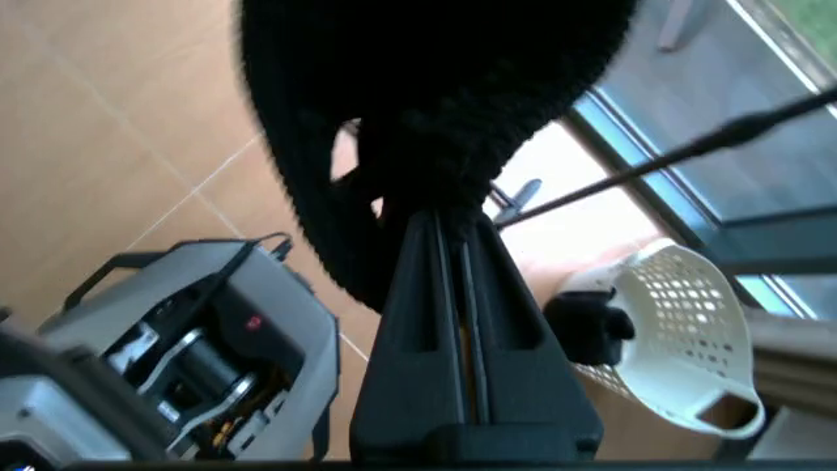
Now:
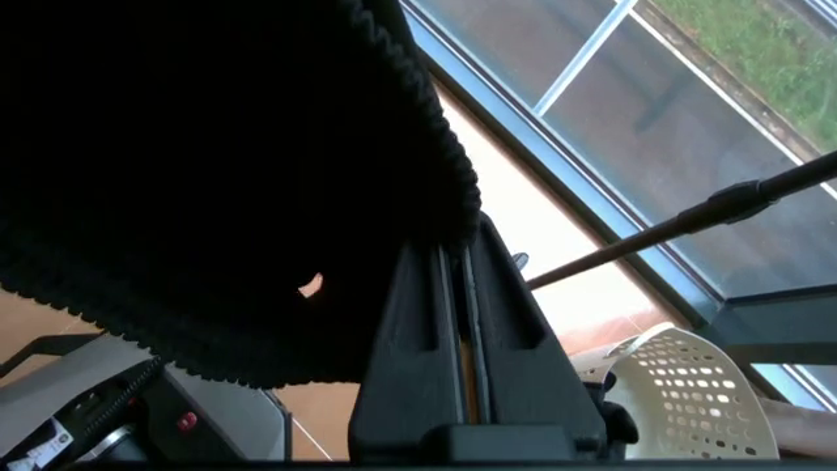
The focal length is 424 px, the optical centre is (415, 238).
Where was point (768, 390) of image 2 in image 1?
[748, 299]
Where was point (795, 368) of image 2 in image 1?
[773, 278]
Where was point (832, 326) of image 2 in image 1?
[813, 243]
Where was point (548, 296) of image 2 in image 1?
[557, 220]
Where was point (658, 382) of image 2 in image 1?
[653, 294]
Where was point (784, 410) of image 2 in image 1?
[760, 315]
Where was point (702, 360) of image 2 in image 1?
[695, 273]
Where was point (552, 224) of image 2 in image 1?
[565, 150]
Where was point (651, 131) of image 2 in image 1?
[669, 59]
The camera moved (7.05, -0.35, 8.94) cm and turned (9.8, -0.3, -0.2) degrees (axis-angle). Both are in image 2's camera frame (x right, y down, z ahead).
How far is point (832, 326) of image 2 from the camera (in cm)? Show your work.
Same point in image 1: (813, 243)
Lens distortion: small
Without the rotation = (813, 243) rotated by (-9.8, 0.3, 0.2) degrees = (824, 318)
Disparity in x = 824 - 832 = -8 px, too small to triangulate
Depth by eye ~ 89.5 cm
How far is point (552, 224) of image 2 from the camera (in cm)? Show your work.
Same point in image 1: (565, 150)
Lens distortion: small
Without the rotation = (565, 150) rotated by (-9.8, 0.3, 0.2) degrees = (565, 224)
Disparity in x = 565 - 552 = 13 px
Pixels from centre = 565 - 415 = 150 px
Depth = (focal length * move right - pixels from centre * move ahead) / disparity = (424 * 7.05 - 150 * 8.94) / 13 = (2989.2 - 1341) / 13 = 1648.2 / 13 = 126.8 cm
